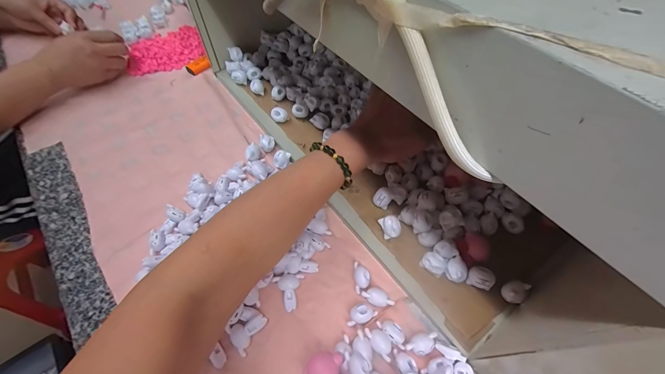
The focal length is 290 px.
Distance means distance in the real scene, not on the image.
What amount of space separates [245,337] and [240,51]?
17.88 inches

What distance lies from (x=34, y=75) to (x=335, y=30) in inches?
19.96

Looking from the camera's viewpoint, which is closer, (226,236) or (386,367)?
(226,236)

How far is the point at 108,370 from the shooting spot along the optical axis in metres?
0.160

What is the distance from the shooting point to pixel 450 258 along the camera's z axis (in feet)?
1.028

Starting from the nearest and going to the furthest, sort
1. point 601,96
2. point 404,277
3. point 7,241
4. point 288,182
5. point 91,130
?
point 601,96, point 288,182, point 404,277, point 91,130, point 7,241

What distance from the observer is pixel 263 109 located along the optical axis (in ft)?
1.535

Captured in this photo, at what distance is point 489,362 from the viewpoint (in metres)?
0.275

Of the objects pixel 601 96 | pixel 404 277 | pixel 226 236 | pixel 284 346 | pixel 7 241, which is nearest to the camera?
pixel 601 96

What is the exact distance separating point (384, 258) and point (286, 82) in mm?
322

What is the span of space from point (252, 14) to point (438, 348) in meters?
0.553

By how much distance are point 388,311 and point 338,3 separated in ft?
0.932

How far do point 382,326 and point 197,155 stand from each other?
341 millimetres

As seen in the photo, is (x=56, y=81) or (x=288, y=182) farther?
(x=56, y=81)

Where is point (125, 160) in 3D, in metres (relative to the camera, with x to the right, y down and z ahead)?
(-0.297, -0.038, 0.415)

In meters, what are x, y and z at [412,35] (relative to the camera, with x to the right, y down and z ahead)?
(0.036, -0.068, 0.129)

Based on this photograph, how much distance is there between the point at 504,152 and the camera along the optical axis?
130 millimetres

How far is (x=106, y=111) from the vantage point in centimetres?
47.5

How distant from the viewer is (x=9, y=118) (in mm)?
466

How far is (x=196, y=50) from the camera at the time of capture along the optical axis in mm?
582

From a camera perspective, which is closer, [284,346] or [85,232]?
[284,346]

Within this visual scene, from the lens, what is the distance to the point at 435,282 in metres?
0.315

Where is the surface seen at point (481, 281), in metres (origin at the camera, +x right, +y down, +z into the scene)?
(0.154, 0.098, 0.297)
